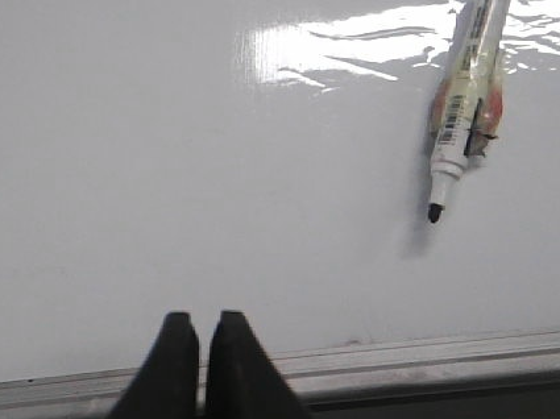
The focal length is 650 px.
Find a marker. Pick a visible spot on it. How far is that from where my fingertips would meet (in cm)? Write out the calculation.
Where the fingertips would meet: at (201, 358), depth ≈ 11.6 cm
Marker: at (468, 102), depth ≈ 28.3 cm
Forward = object depth - fingertip depth = 28.3 - 11.6 = 16.7 cm
Right of the fingertips ≈ 11.5 cm
Down from the fingertips ≈ -6.4 cm
Total distance = √(forward² + right² + down²) = √(16.7² + 11.5² + (-6.4)²) = 21.3 cm
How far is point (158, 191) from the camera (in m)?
0.31
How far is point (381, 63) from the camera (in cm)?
31.8
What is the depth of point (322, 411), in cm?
27.1
